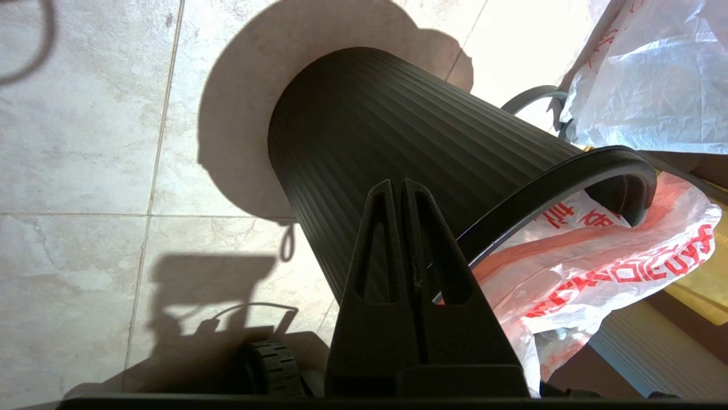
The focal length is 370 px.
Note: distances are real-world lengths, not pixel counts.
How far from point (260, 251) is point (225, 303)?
0.324 ft

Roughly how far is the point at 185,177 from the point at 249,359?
315 millimetres

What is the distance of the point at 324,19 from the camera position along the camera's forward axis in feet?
1.14

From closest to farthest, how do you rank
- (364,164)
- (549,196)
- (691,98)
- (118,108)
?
(549,196) → (364,164) → (118,108) → (691,98)

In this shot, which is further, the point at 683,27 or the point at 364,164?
the point at 683,27

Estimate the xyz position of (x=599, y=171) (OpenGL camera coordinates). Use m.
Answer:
(0.120, 0.019, -0.188)

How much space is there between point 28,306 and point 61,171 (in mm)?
166

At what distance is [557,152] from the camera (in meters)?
0.21

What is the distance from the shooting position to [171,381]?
56.4 cm

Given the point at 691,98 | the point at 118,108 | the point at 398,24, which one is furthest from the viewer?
the point at 691,98

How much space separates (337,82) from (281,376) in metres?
0.42

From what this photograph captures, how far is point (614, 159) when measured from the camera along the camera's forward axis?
0.20 m

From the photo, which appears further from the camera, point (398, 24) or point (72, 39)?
point (398, 24)

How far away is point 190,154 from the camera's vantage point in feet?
1.19

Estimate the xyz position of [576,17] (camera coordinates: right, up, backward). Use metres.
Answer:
(0.296, 0.267, -0.514)

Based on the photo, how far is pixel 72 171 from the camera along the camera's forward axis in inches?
12.55

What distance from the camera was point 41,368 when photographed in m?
0.43

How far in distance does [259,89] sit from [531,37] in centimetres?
37.4

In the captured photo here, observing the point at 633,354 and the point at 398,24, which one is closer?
the point at 398,24

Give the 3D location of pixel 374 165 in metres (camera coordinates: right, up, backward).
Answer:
(0.006, 0.028, -0.247)

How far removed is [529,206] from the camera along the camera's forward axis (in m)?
0.18

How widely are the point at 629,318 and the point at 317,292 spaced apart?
69.6cm

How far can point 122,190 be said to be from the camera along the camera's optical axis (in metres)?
0.35
